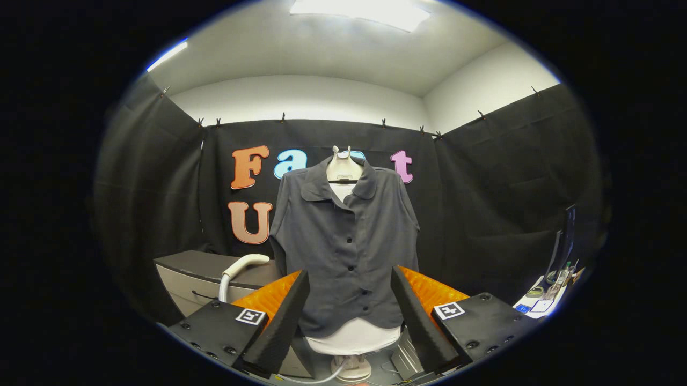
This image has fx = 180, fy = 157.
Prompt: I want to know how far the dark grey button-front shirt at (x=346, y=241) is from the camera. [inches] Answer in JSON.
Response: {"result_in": 19.8}

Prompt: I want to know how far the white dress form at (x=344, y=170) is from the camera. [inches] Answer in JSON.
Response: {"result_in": 22.7}

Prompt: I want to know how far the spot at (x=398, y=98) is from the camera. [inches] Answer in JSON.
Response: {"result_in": 77.6}

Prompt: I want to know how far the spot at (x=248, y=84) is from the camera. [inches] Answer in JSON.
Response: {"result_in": 55.4}

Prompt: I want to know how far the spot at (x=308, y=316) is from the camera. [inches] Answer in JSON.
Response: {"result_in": 16.5}

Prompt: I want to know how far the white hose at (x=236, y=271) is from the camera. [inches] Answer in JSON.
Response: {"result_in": 18.5}

